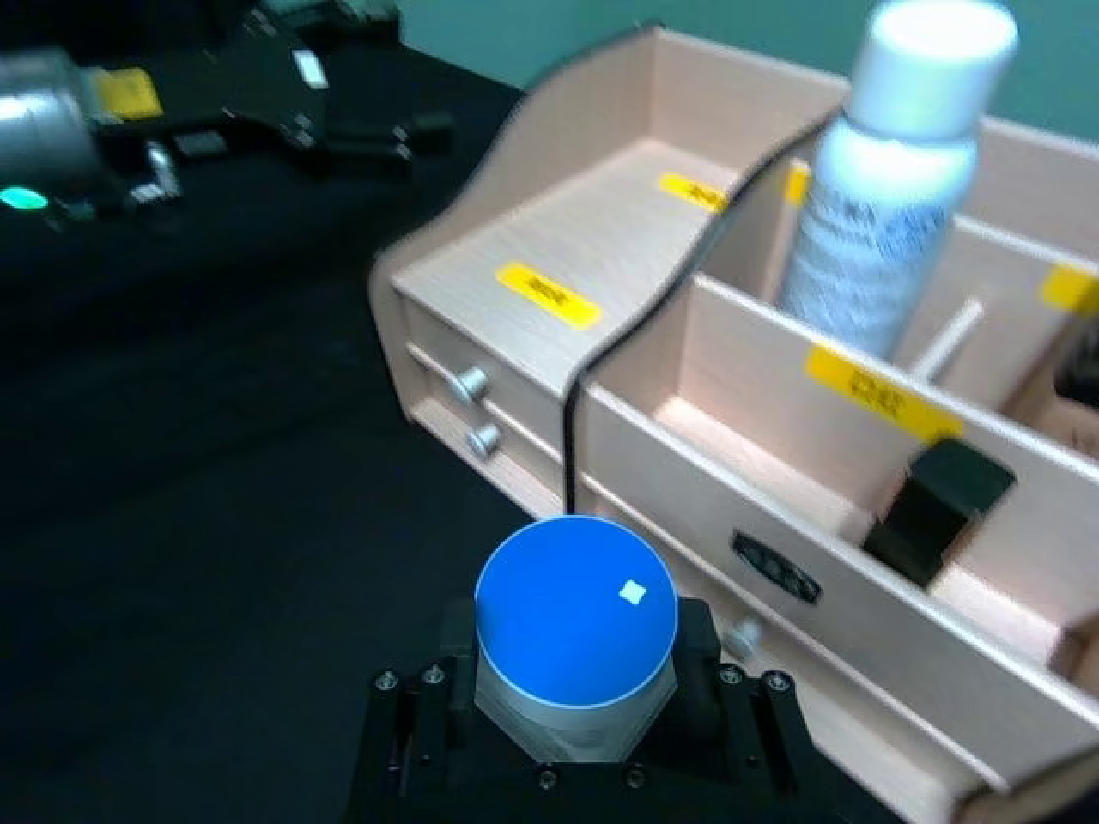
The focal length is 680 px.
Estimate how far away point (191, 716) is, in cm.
24.6
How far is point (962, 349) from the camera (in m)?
0.245
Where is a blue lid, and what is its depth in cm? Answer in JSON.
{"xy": [577, 617], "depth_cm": 15.2}
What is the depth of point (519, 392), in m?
0.261
